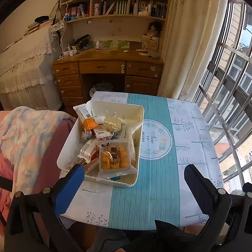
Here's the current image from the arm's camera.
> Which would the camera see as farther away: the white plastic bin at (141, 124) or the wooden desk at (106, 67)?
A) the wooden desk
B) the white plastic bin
A
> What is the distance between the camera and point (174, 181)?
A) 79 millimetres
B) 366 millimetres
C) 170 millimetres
B
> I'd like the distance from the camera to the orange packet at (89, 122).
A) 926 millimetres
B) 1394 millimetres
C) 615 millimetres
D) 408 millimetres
D
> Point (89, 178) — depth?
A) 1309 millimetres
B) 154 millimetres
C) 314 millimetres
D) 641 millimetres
C
